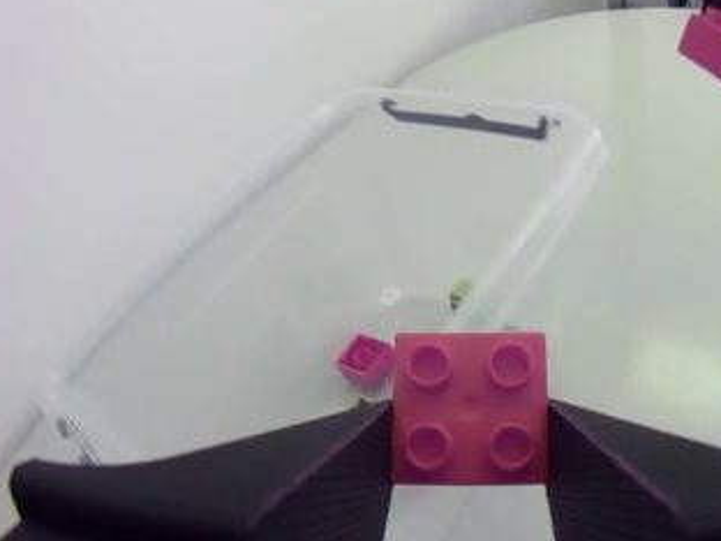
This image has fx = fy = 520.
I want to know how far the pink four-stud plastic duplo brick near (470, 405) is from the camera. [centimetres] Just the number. 9.8
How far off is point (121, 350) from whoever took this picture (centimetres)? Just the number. 26.5
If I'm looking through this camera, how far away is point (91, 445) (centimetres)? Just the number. 21.9
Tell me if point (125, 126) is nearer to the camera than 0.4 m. no
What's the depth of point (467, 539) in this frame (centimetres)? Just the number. 28.4
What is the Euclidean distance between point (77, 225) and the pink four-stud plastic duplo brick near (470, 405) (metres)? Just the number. 0.518
